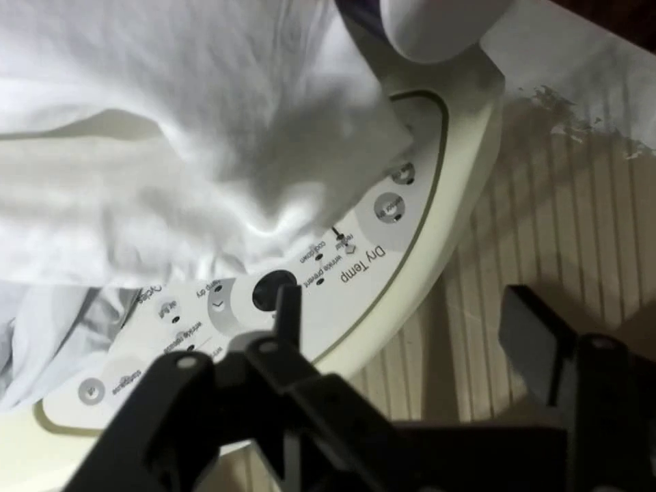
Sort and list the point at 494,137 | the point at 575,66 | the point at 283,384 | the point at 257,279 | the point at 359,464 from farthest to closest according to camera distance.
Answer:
the point at 575,66 → the point at 494,137 → the point at 257,279 → the point at 283,384 → the point at 359,464

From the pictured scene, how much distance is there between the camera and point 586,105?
0.668 m

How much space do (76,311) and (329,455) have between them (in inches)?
8.78

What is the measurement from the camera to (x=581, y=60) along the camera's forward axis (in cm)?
69.6

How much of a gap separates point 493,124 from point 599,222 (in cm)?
30.2

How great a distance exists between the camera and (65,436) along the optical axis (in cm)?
33.1

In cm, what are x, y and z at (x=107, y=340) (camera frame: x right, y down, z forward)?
(-13.0, 5.6, 29.2)

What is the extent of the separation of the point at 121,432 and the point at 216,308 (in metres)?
0.257

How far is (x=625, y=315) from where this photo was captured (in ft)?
1.826

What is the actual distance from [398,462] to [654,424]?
76mm

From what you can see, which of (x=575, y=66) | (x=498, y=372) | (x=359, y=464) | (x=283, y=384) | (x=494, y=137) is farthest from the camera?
(x=575, y=66)

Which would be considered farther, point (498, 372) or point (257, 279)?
point (498, 372)

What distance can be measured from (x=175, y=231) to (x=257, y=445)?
9.4 cm

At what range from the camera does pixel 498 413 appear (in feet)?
1.832

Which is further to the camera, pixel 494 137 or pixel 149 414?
pixel 494 137

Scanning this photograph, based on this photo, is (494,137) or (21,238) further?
(494,137)

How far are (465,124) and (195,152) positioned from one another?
0.253 m

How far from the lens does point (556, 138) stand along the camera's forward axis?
2.177 ft

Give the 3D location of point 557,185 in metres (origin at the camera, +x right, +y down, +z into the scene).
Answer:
(0.287, -0.076, 0.638)

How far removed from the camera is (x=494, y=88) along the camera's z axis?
374 millimetres

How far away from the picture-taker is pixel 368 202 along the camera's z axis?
1.166 feet

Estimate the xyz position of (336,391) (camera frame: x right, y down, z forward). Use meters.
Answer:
(0.002, 0.028, 0.097)

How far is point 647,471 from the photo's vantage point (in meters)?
0.075
